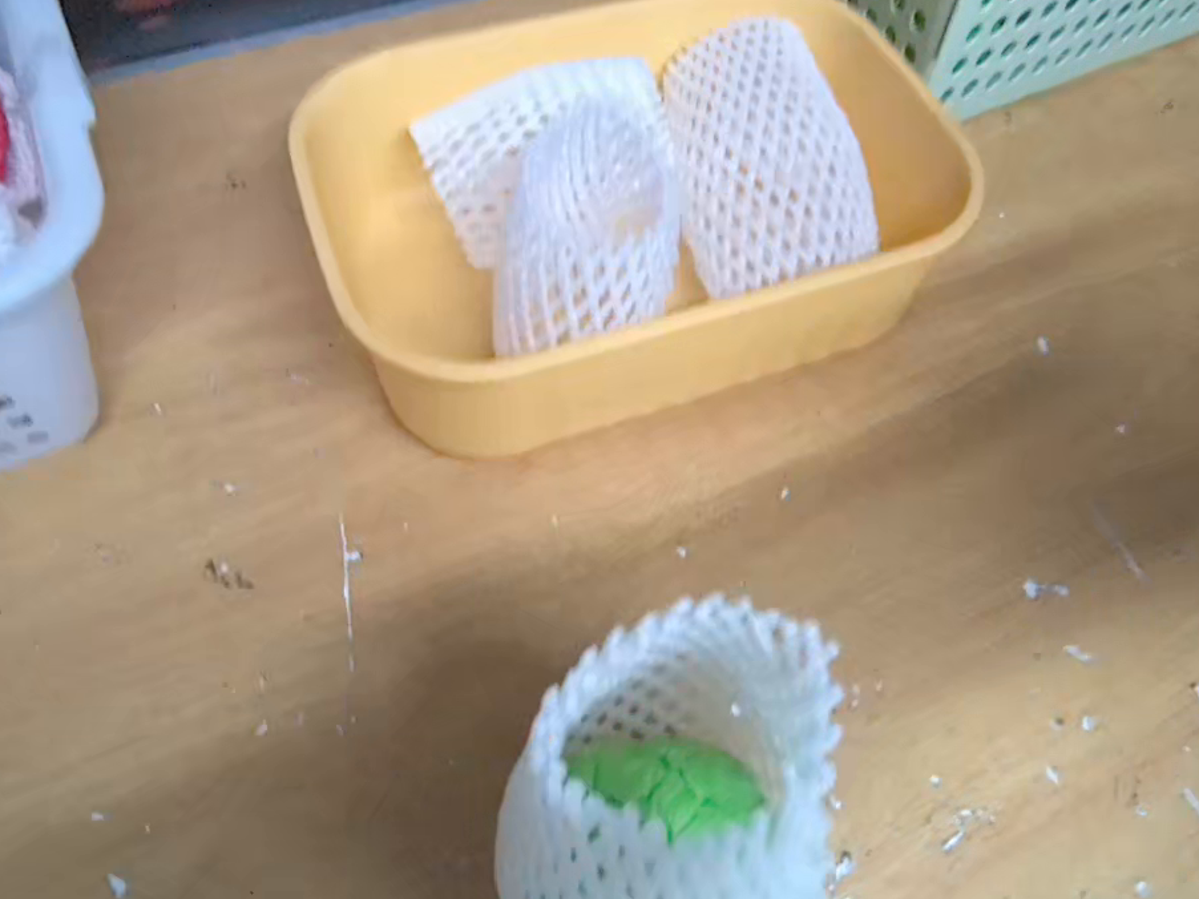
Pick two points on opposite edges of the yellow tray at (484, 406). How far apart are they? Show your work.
Real size ≈ 16.1 cm
Opposite edges: (585, 10), (705, 394)
Size in the image = √((705 - 585)² + (394 - 10)²) = 402 px
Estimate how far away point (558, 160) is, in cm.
29.1
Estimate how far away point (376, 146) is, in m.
0.366
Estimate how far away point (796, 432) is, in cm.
34.8
